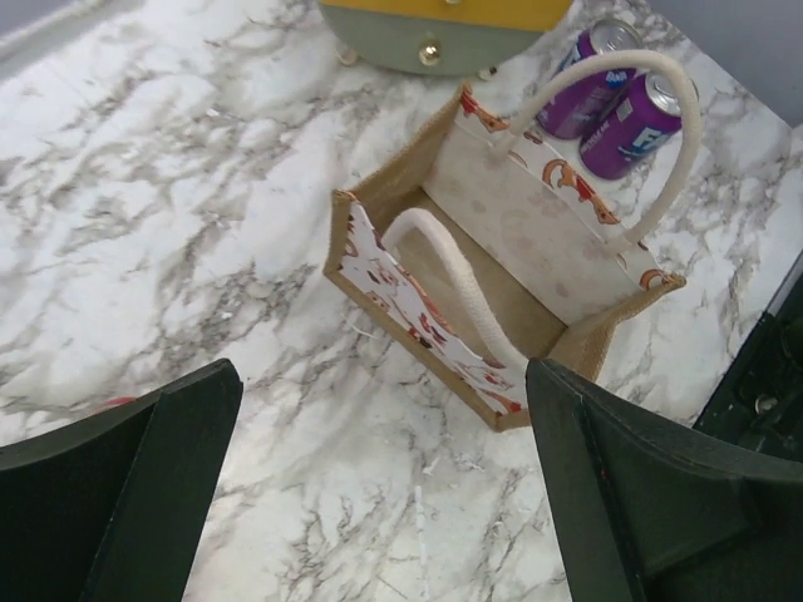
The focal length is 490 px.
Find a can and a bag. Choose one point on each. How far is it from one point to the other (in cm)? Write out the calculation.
Can: pixel (643, 119), depth ≈ 44.4 cm
Bag: pixel (444, 295), depth ≈ 47.0 cm
Offset in the image plane ≈ 24.0 cm
Depth offset = 47.0 − 44.4 = 2.6 cm
Total distance = √(offset in the image plane² + depth offset²) = √(24.0² + 2.6²) = 24.1 cm
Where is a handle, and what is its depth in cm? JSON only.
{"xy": [625, 59], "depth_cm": 26.4}
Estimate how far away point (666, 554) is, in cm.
7.2
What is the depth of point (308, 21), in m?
0.524
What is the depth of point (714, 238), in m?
0.548
